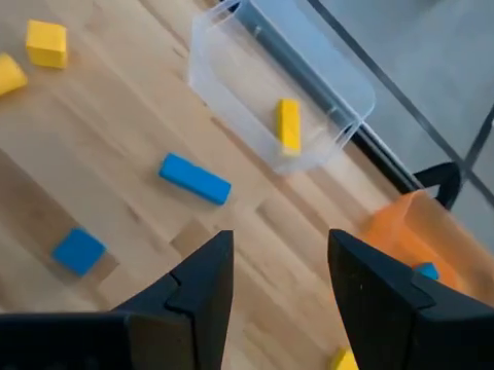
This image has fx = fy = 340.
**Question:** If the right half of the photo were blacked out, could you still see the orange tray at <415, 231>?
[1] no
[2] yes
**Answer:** [1]

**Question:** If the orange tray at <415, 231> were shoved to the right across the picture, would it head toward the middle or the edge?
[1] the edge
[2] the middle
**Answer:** [1]

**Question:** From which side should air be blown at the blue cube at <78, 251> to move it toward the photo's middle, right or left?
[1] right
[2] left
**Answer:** [2]

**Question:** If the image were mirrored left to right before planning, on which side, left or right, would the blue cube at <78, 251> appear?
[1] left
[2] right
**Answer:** [2]

